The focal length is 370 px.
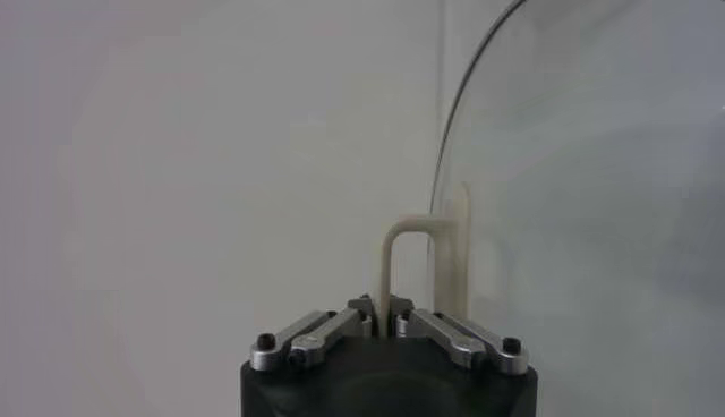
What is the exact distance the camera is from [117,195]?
1.644 ft

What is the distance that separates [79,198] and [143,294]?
15.4 centimetres

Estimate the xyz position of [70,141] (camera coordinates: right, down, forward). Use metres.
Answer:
(-0.392, -0.099, 0.497)

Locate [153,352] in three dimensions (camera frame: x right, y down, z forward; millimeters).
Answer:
(-289, 191, 512)

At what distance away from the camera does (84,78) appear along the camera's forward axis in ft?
1.62

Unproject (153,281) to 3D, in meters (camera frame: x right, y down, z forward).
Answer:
(-0.286, 0.091, 0.508)

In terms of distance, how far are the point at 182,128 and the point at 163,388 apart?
0.36m

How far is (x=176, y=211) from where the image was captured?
50.4 cm

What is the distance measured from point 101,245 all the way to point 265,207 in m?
0.23

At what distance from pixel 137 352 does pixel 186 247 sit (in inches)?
6.40

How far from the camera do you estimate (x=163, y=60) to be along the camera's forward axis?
0.49m

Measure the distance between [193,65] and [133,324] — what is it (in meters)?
0.36

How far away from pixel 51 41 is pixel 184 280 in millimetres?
366

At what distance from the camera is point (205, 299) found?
20.06 inches

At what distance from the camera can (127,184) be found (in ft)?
1.64

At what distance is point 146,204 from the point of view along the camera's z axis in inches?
19.81

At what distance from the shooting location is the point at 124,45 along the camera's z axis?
1.616 feet

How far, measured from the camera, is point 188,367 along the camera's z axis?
514mm
